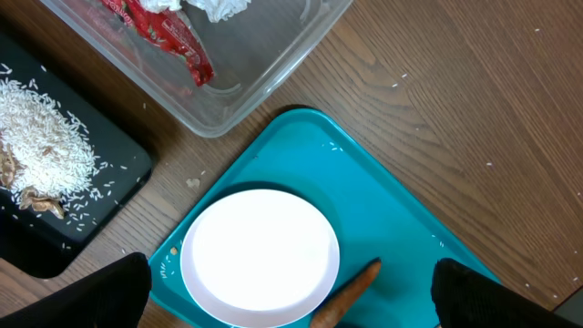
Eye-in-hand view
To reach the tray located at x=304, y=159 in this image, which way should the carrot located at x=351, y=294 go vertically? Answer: Up
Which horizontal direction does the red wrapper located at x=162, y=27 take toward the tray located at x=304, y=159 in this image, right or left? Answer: Right
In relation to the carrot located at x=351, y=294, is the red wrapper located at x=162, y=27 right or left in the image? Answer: Left
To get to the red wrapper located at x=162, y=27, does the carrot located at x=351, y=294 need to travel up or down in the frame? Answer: Up
